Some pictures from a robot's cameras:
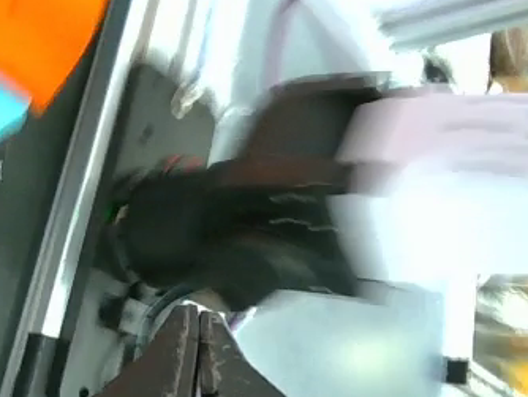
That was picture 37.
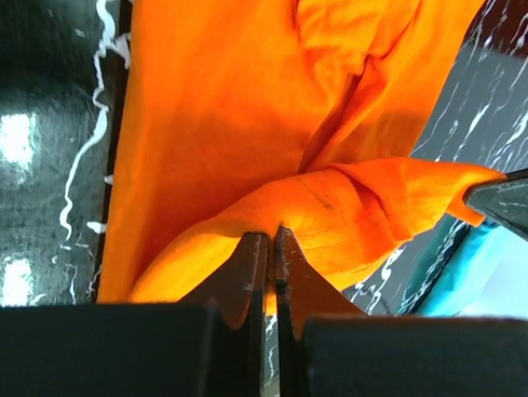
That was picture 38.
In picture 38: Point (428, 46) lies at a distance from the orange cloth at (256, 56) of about 12 cm.
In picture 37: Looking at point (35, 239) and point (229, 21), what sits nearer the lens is point (35, 239).
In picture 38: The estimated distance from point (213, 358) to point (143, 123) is 13 cm.
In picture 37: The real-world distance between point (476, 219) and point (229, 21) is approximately 28 cm.
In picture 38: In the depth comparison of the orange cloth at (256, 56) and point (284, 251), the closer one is point (284, 251).
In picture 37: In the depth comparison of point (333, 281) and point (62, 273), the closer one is point (333, 281).
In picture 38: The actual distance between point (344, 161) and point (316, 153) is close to 2 cm.
